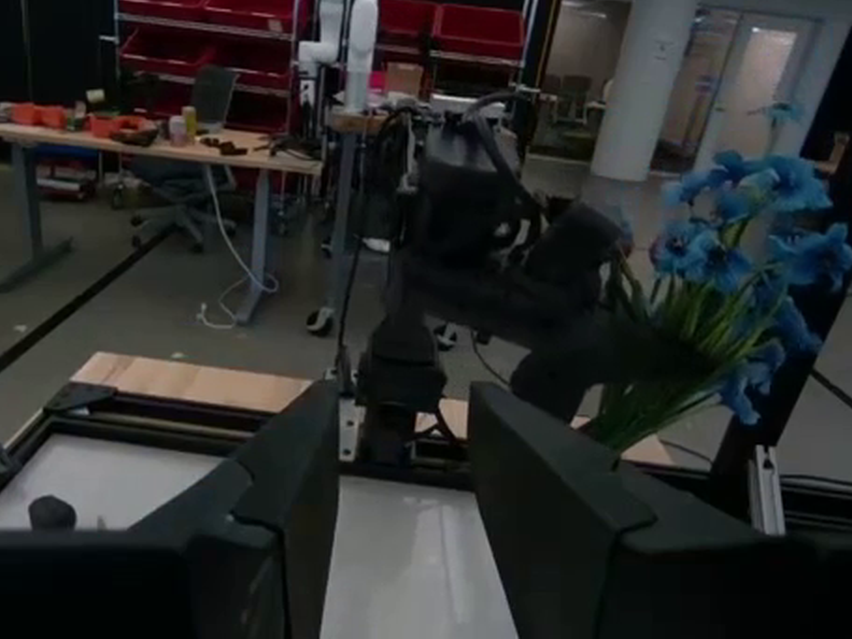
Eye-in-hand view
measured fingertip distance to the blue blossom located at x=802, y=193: 13.4 in
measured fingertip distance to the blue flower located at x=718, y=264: 12.3 in
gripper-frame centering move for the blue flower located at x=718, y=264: right 7.8 in, then down 1.5 in
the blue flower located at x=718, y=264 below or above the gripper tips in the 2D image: above
